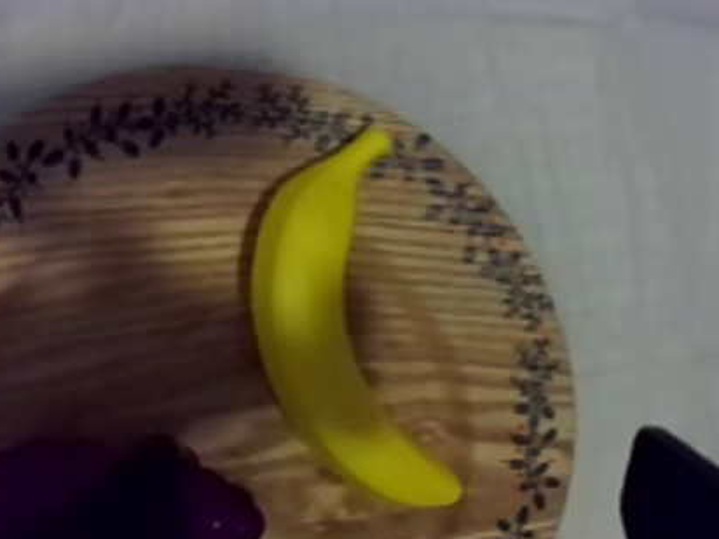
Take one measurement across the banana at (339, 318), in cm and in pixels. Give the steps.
Actual span ~ 13.2 cm
Edges: (309, 167), (375, 493)
Span in pixels = sqrt((375 - 309)**2 + (493 - 167)**2) = 333 px
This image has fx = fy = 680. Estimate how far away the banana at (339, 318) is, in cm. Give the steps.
Distance = focal length * actual span / span in pixels = 680 * 13.2 / 333 = 27.0 cm
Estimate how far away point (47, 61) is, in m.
0.24
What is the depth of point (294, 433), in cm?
28.5
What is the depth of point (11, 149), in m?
0.23
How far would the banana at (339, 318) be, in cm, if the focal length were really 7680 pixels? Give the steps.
Distance = focal length * actual span / span in pixels = 7680 * 13.2 / 333 = 304.4 cm
